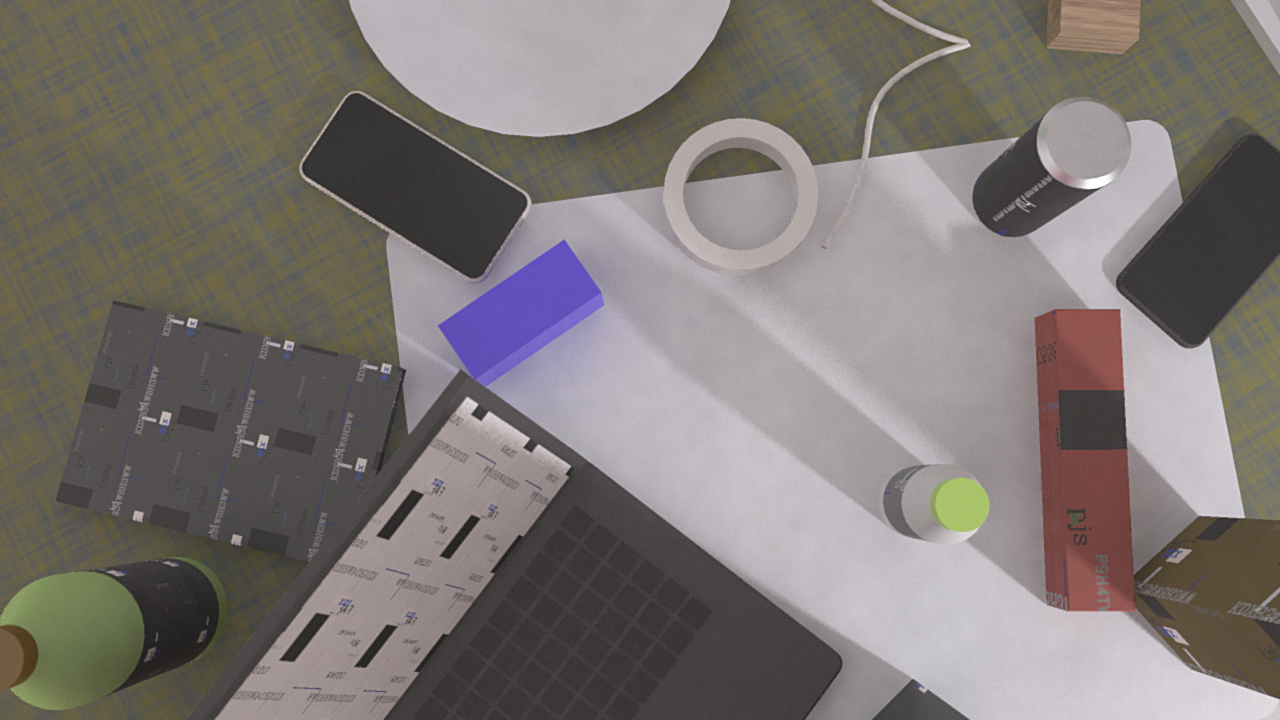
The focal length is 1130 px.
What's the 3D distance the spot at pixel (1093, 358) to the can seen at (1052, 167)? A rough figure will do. about 146 mm
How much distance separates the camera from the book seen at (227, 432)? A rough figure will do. about 736 mm
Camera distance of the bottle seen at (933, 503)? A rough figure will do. about 633 mm
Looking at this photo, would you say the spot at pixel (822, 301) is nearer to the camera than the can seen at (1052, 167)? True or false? false
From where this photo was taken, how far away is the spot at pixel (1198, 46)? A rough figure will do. about 774 mm
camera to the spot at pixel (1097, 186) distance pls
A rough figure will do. about 630 mm
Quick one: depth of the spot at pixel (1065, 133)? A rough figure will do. about 630 mm
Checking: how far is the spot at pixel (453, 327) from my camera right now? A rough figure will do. about 702 mm
